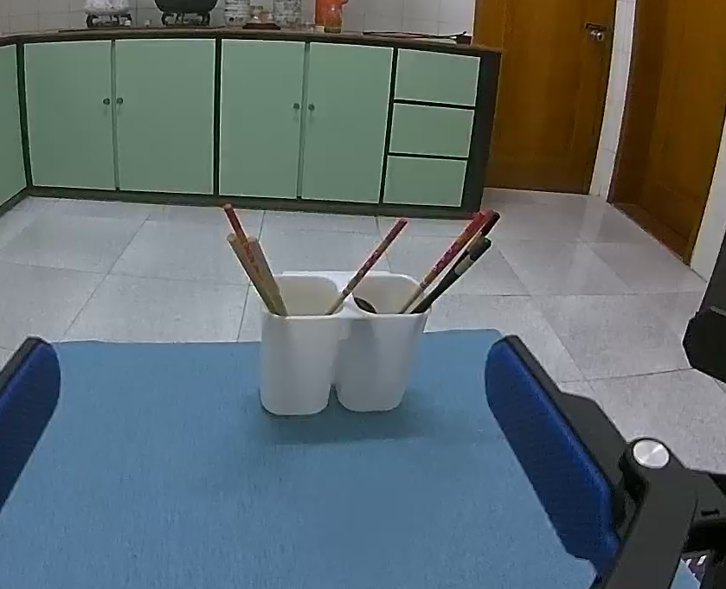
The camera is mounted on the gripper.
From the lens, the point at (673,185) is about 2501 mm away.
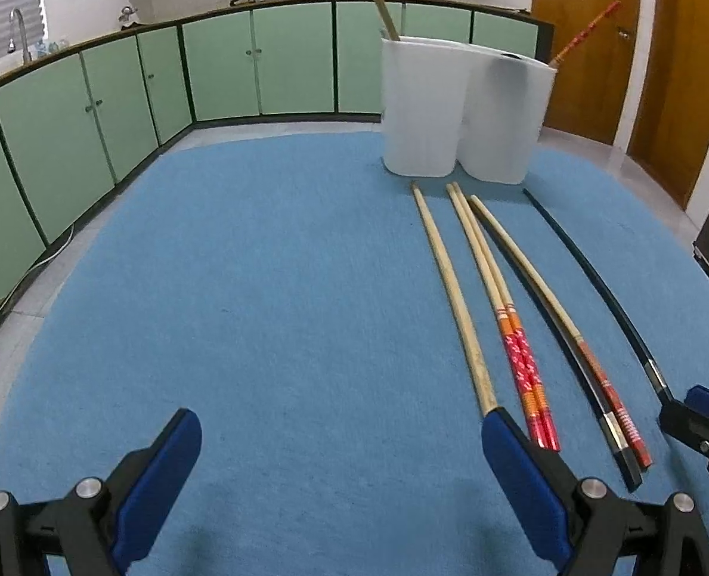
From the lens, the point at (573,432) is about 140 mm away.
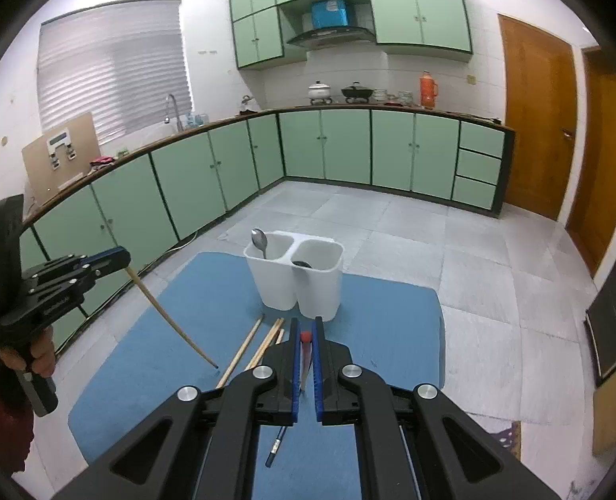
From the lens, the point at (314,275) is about 335 mm away.
